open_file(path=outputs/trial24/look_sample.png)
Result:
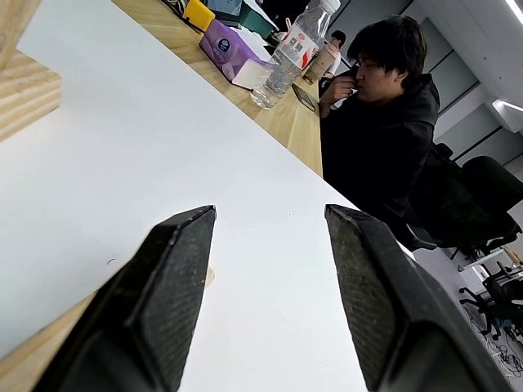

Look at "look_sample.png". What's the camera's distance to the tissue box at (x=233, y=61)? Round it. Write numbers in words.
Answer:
Forty-nine centimetres.
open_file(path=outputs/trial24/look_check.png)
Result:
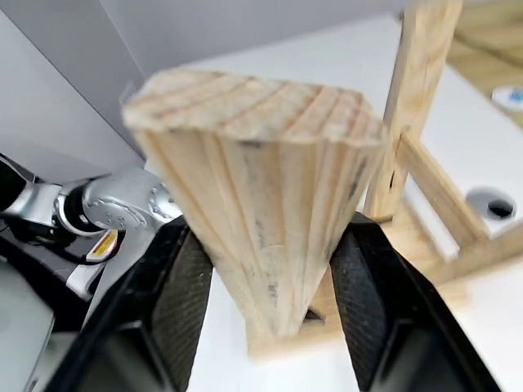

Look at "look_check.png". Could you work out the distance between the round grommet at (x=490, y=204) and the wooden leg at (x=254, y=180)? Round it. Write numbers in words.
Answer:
Forty-three centimetres.
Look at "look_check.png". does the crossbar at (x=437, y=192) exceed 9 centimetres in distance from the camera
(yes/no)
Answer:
Yes.
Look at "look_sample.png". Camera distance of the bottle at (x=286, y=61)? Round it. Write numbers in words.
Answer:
Forty-six centimetres.
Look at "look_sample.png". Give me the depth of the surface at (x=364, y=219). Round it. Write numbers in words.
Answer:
Eight centimetres.
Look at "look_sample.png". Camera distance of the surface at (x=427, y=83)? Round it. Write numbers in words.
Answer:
Eighty-three centimetres.
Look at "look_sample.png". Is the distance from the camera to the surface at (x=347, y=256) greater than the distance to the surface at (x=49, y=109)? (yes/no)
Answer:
No.
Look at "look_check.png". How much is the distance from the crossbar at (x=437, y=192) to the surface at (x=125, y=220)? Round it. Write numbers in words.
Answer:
Thirty centimetres.
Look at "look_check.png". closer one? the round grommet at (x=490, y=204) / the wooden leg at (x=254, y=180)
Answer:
The wooden leg.
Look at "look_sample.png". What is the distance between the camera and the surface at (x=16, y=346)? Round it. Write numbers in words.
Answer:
Nine centimetres.
